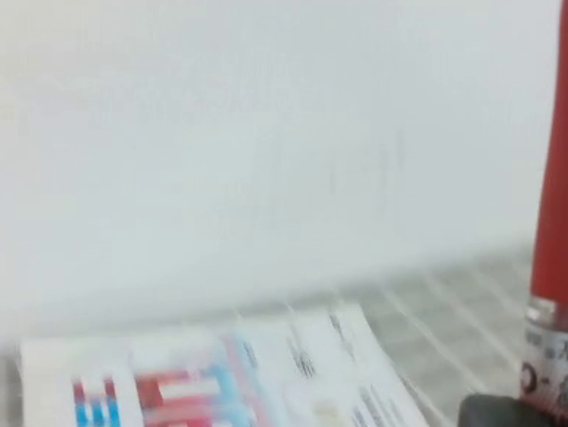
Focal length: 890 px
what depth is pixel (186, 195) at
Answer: 0.710 m
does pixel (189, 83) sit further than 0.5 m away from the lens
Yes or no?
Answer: yes
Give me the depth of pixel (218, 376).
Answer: 0.679 m
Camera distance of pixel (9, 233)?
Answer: 0.662 m
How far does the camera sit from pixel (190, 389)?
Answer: 0.663 m
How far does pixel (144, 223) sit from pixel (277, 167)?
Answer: 0.118 m
